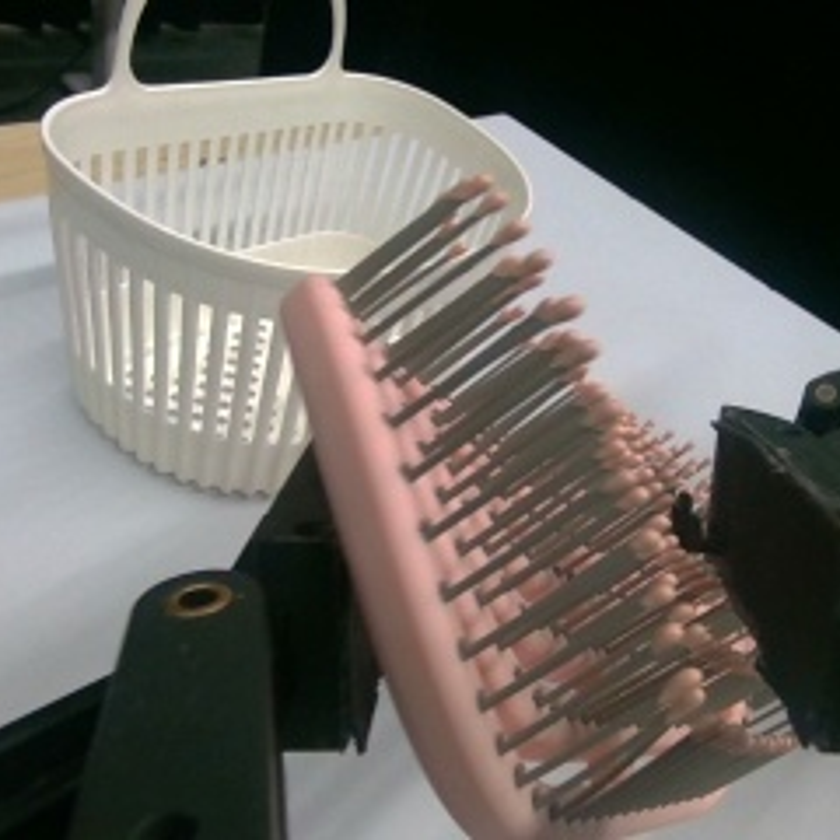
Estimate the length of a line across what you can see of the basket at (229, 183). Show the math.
True size: about 15.8 cm
Edge pixels: (74, 386), (357, 75)
Apparent size = sqrt((357 - 74)^2 + (386 - 75)^2) = 420 px
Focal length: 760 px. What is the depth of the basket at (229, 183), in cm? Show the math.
Depth = focal length * true size / apparent size = 760 * 15.8 / 420 = 28.6 cm
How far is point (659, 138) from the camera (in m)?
1.346
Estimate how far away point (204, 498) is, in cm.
25.8
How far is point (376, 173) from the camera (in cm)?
32.7
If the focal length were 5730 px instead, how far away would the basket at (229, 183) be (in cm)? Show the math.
Depth = focal length * true size / apparent size = 5730 * 15.8 / 420 = 215.6 cm
